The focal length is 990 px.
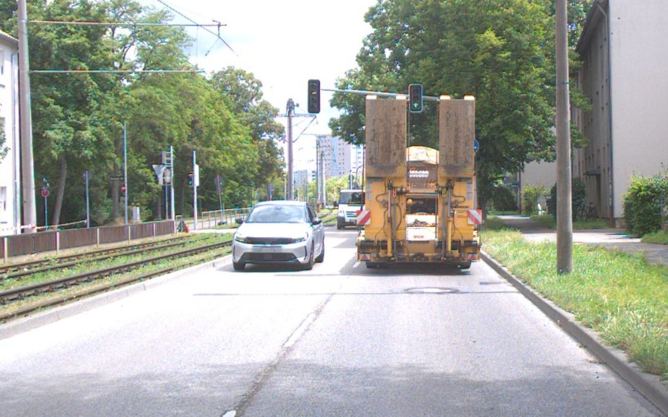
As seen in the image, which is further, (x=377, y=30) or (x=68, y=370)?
(x=377, y=30)

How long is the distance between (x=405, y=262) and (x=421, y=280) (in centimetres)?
144

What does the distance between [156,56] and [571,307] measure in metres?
59.1

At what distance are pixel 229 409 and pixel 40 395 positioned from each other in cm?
170

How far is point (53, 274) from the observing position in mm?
22699

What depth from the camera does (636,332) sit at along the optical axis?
30.5ft

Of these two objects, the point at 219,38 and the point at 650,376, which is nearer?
the point at 650,376

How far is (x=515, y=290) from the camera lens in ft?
53.7

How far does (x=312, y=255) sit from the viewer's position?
21596mm

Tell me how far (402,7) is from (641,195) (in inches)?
740

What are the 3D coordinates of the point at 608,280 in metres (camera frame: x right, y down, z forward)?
(4.20, 1.05, 14.79)

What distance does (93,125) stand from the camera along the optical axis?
1780 inches

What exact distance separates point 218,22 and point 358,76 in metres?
14.9

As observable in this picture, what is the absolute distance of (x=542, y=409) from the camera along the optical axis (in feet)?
23.5

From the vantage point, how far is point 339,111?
165 ft

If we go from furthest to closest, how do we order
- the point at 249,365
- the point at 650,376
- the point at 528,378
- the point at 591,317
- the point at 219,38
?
the point at 219,38 > the point at 591,317 > the point at 249,365 > the point at 528,378 > the point at 650,376

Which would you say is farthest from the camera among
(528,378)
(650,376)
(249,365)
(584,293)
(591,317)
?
(584,293)

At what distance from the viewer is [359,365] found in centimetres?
917

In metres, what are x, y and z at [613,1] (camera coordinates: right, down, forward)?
(11.87, -8.43, 41.08)

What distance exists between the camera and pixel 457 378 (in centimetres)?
838

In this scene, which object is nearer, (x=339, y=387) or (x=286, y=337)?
(x=339, y=387)

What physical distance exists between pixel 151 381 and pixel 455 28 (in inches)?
1317

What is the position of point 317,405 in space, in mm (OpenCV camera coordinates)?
(-113, 1389, 7375)
